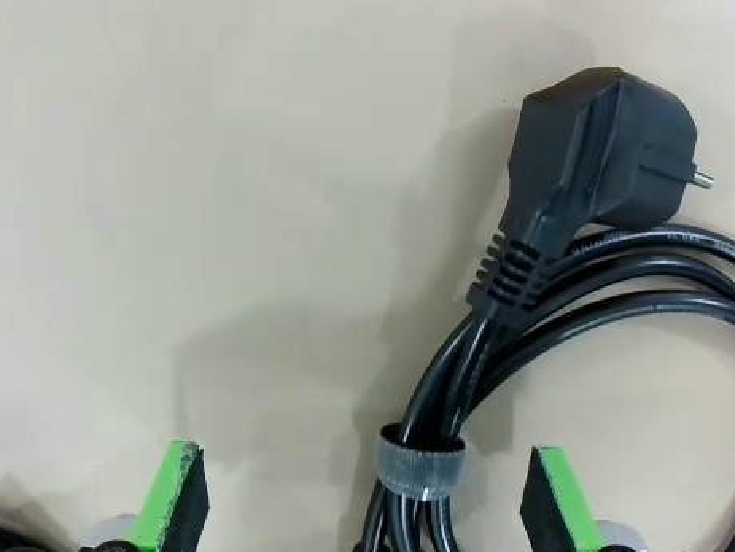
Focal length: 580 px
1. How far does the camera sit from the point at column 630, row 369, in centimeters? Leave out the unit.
15.6
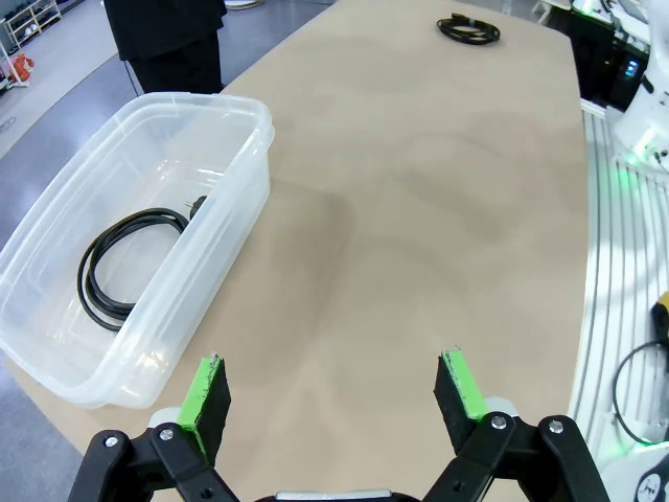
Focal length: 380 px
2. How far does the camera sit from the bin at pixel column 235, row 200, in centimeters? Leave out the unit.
32.7
